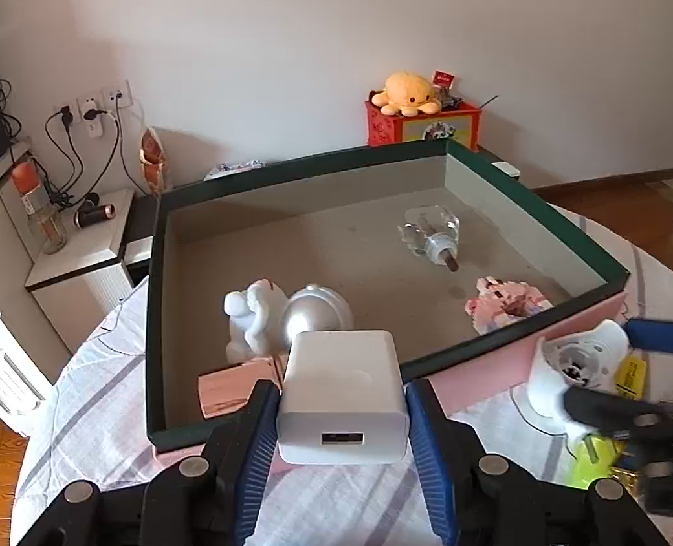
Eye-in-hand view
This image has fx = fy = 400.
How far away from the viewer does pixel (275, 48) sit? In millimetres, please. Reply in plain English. The distance between the lens and pixel (275, 48) is 1081 mm.
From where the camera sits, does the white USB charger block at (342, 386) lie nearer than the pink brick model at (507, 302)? Yes
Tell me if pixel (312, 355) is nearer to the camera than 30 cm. Yes
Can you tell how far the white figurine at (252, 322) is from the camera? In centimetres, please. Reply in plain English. The white figurine at (252, 322) is at a depth of 21.5 cm.
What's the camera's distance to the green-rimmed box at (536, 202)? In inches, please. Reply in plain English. The z-distance from the camera to the green-rimmed box at (536, 202) is 11.0 in.
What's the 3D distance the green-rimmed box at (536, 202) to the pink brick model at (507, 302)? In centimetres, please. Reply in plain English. Taking depth into account, the green-rimmed box at (536, 202) and the pink brick model at (507, 302) are 9.7 cm apart.
